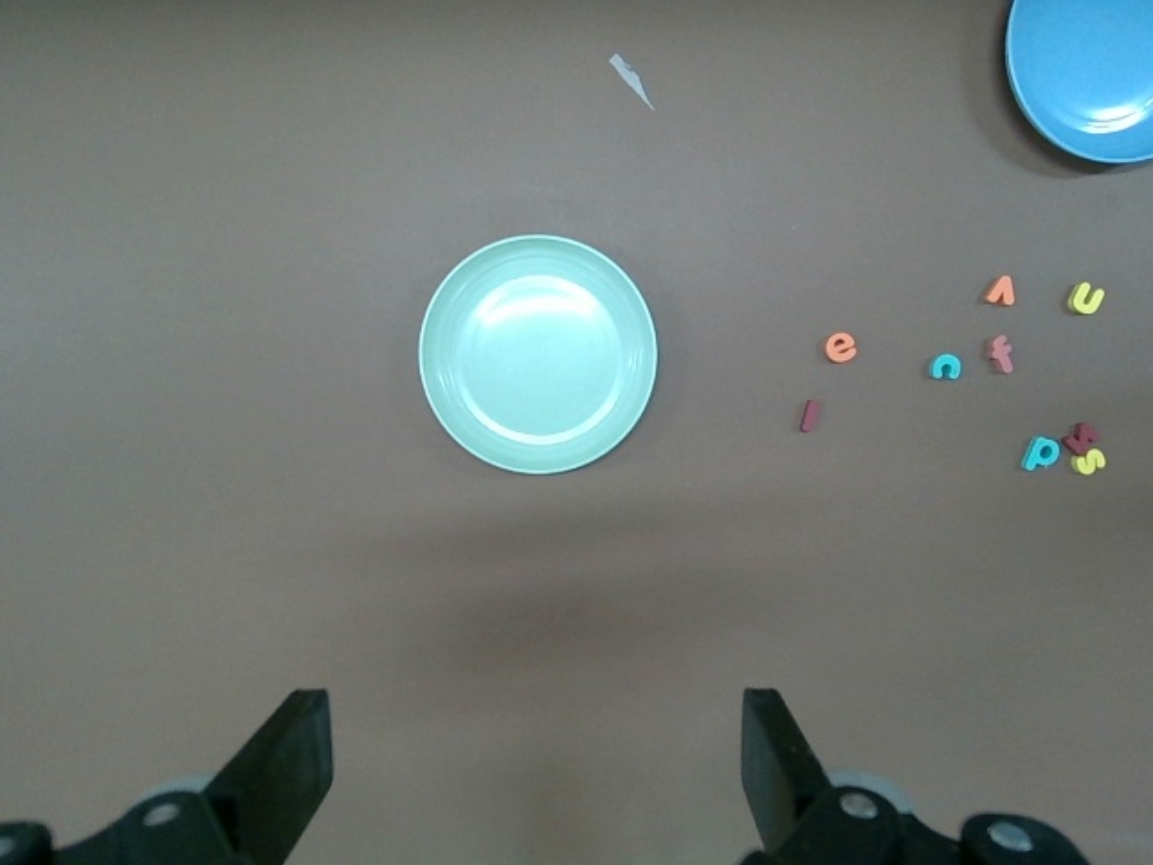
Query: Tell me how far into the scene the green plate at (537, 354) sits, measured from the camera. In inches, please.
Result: 23.6
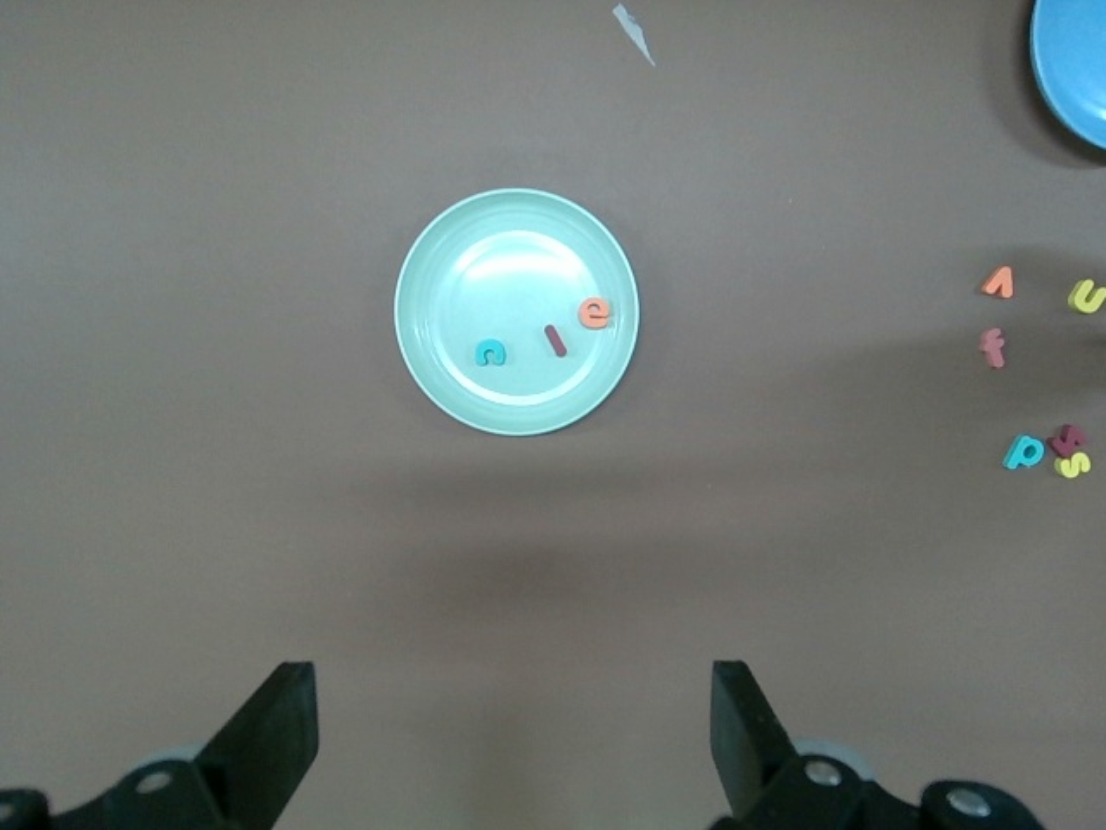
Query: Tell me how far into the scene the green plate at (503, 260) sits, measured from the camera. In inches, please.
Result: 21.7
